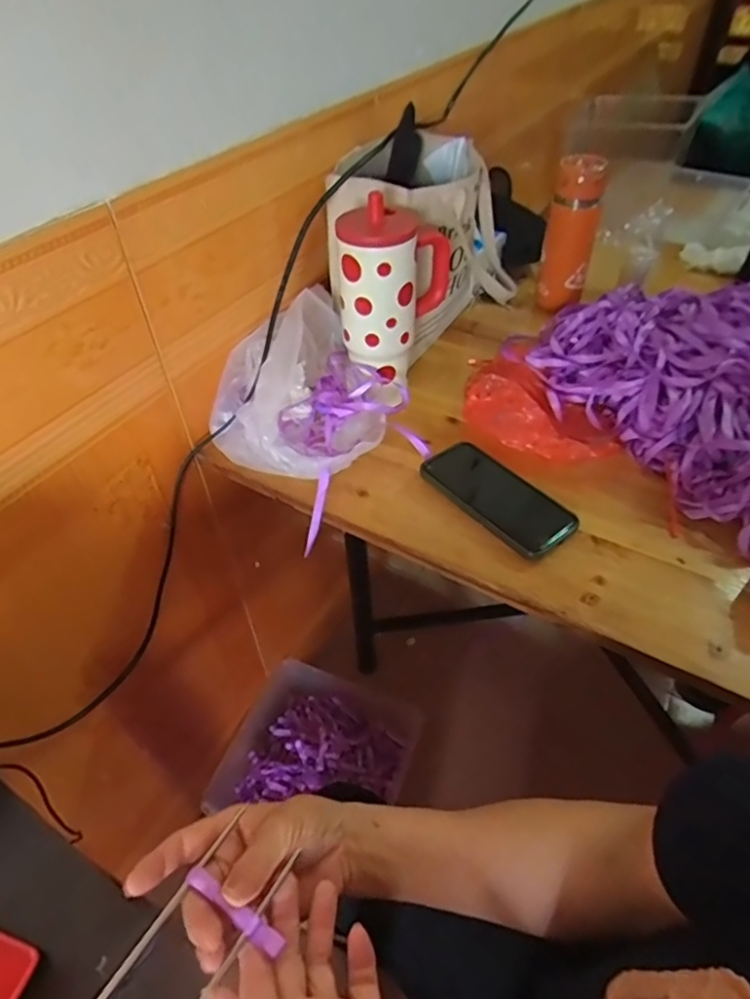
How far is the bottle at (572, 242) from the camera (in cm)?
83.1
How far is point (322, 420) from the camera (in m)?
0.611
